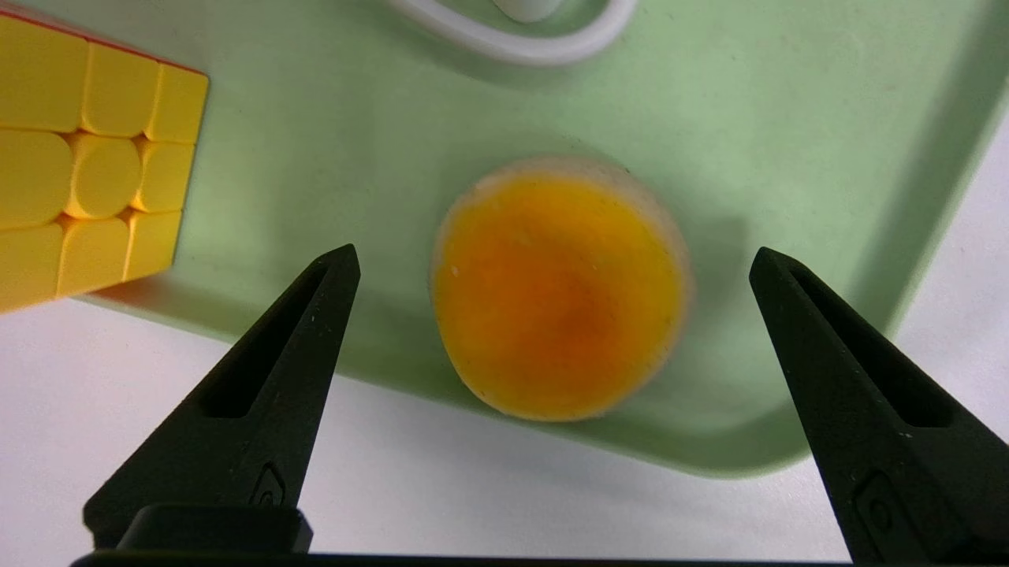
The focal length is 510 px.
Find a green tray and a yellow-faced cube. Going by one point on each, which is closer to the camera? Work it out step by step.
Green tray: pixel (788, 102), depth: about 12.9 cm
Yellow-faced cube: pixel (94, 158), depth: about 10.6 cm
Depths: 10.6 < 12.9
Answer: yellow-faced cube
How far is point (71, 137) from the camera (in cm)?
10.0
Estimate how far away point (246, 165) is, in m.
0.142
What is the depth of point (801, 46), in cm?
12.7
